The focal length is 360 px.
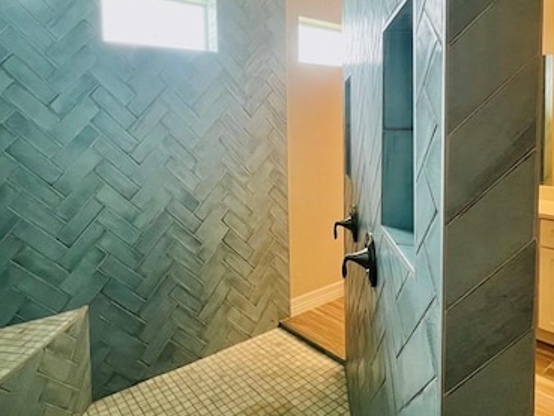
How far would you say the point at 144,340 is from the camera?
7.87ft

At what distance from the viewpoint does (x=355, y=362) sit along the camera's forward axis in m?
2.11

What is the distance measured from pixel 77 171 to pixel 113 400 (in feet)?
4.50

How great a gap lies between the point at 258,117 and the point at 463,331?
7.58ft

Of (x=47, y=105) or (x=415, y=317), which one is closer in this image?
(x=415, y=317)

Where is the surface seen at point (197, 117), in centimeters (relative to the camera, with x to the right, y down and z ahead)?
(-56, -65, 240)

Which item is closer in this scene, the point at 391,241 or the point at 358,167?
the point at 391,241

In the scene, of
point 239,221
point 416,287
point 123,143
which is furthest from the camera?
point 239,221

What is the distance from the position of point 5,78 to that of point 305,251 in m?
2.54

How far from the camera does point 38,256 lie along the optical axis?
1915 millimetres

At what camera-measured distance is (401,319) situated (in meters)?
1.01

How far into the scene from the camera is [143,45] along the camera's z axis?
6.78 feet

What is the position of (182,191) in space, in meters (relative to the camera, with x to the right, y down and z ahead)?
(-0.66, -0.14, 2.42)

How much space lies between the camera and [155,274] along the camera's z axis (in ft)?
7.79

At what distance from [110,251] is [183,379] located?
968 mm

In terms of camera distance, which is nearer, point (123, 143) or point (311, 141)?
point (123, 143)

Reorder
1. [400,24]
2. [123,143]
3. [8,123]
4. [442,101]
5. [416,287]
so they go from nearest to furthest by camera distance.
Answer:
[442,101], [416,287], [400,24], [8,123], [123,143]

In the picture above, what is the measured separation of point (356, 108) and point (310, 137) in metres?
1.40

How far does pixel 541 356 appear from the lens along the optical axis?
2.77 metres

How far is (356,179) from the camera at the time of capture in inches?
74.5

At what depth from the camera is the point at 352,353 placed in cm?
225

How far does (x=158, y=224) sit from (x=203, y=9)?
156 cm

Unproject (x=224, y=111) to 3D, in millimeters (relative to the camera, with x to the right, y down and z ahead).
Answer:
(-396, -726, 2542)
